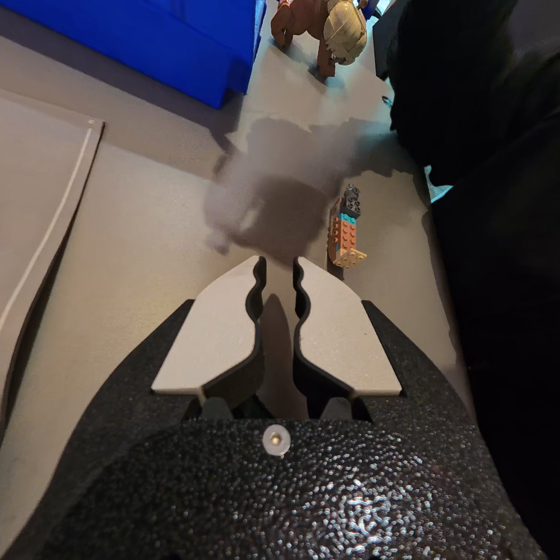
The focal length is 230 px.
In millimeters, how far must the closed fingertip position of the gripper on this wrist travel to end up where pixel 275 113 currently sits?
216

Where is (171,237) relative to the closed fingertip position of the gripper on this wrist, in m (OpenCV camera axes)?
(-0.072, -0.017, 0.015)

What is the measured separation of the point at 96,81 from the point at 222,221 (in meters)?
0.145

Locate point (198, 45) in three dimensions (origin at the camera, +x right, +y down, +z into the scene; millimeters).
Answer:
(-62, -179, 180)

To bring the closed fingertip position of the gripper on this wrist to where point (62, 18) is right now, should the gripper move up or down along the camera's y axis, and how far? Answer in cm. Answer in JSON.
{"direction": "up", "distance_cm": 18.0}

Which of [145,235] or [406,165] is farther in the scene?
[406,165]

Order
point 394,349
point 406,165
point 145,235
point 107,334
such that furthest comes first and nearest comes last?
point 406,165
point 145,235
point 107,334
point 394,349

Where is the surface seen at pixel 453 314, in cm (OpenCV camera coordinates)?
(19.1, 3.8, 25.9)

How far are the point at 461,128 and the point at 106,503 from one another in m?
0.429

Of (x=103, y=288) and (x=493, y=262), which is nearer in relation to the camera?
(x=103, y=288)

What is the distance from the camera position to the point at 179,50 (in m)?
0.184

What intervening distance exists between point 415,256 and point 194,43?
0.936 feet

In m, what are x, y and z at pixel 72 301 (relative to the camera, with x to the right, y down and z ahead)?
(-0.107, 0.011, 0.121)

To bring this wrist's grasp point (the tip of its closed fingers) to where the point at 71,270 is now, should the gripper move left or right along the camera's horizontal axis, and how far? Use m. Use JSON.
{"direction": "left", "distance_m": 0.111}

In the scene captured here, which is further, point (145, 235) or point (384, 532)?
point (145, 235)

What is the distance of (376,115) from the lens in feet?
1.271

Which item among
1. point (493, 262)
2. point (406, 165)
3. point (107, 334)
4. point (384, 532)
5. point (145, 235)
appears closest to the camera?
point (384, 532)

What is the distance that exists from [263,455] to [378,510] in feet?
0.071

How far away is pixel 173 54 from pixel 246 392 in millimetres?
254

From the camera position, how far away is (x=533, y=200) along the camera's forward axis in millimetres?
215

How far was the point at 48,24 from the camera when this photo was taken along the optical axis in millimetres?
176

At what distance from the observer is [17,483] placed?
91 mm

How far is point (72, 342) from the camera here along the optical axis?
11.5 cm

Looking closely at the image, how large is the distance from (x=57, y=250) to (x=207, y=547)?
0.144 metres

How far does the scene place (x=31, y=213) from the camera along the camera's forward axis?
0.410 ft

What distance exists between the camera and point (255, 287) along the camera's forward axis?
100 mm

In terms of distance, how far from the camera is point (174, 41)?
179 millimetres
